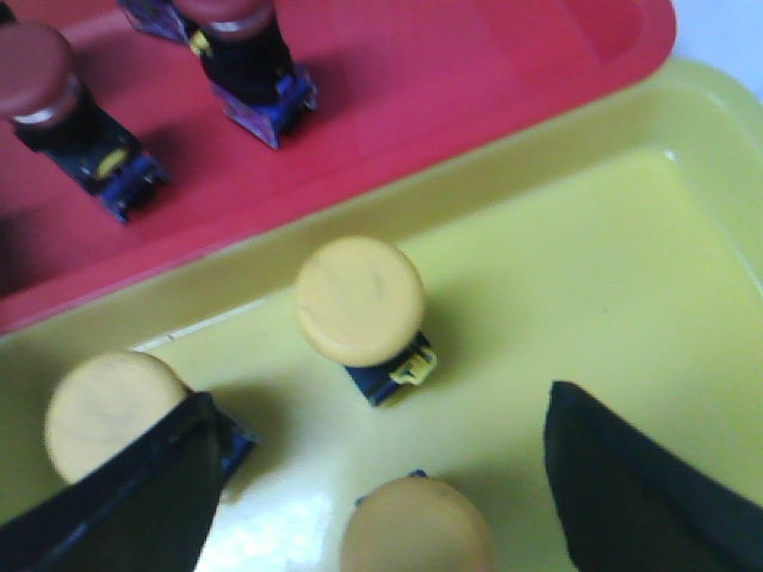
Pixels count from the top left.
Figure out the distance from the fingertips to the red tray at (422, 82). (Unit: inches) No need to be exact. 8 inches
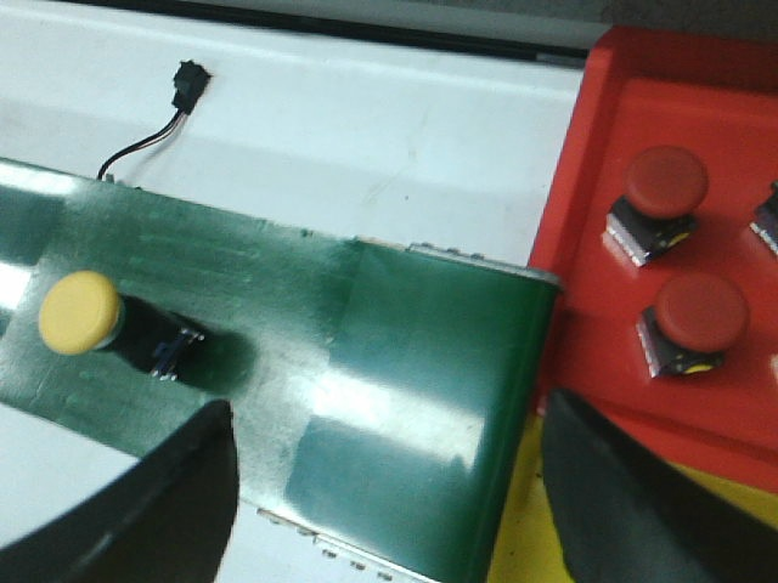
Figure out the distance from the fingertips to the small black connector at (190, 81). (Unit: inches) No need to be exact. 17 inches
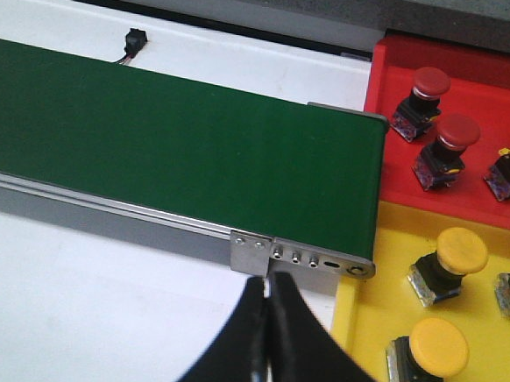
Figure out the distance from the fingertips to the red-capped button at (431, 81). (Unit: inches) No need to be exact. 15 inches
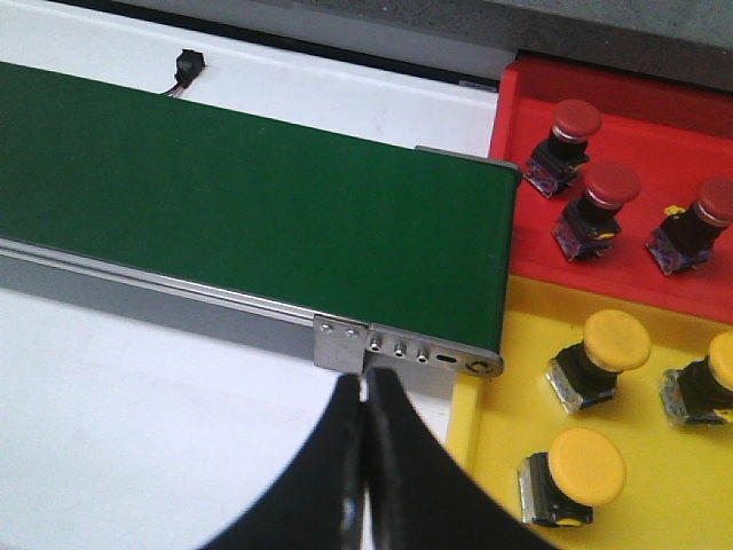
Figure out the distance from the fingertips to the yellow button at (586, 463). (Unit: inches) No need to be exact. 8 inches
